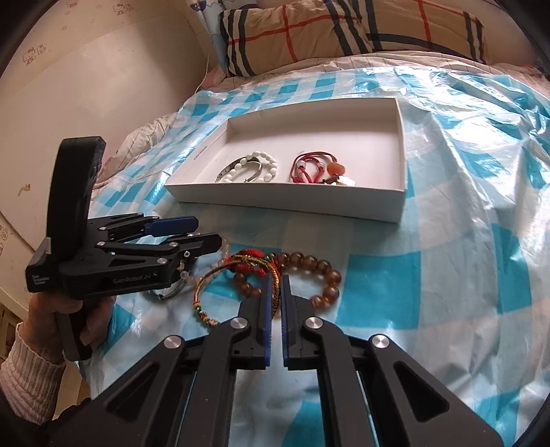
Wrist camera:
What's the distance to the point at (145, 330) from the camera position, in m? 0.15
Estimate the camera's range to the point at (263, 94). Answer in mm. 546
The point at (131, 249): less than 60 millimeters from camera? No
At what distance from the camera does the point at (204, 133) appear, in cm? 42
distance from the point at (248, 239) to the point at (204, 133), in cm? 35
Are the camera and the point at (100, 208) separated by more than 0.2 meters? Yes
